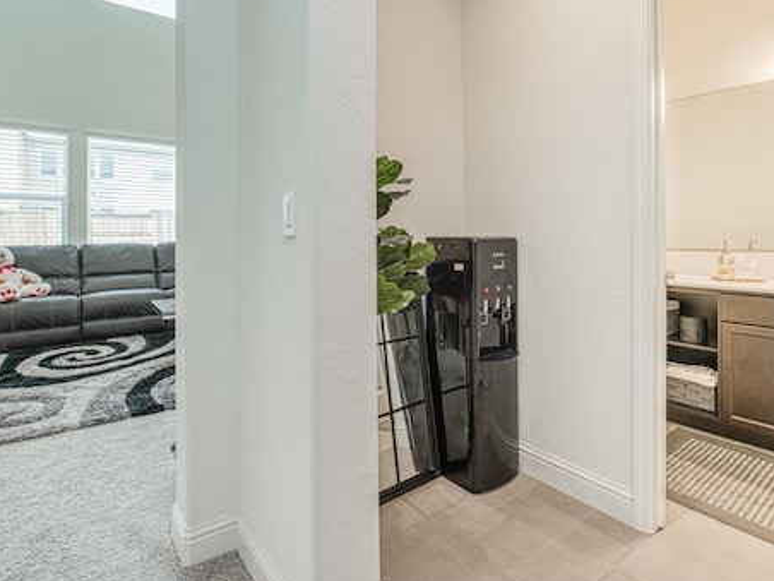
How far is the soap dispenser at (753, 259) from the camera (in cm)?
284.2
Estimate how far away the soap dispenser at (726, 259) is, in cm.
288.9
